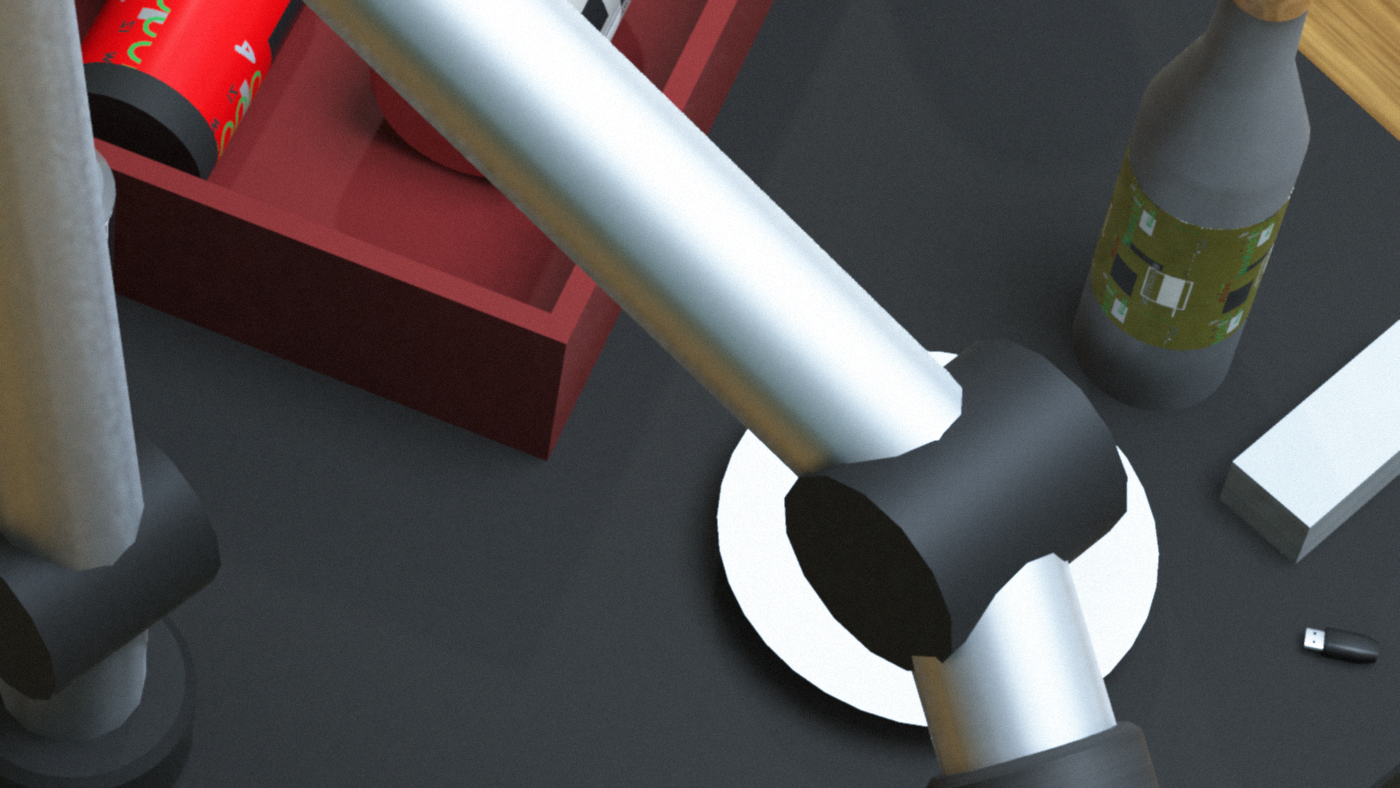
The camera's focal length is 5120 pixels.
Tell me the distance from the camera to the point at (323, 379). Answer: Approx. 185 cm.
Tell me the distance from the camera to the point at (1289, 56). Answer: Approx. 174 cm.
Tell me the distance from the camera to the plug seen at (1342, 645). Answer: Approx. 183 cm.
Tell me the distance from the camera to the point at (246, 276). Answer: Approx. 182 cm.
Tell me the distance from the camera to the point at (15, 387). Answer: Approx. 156 cm.
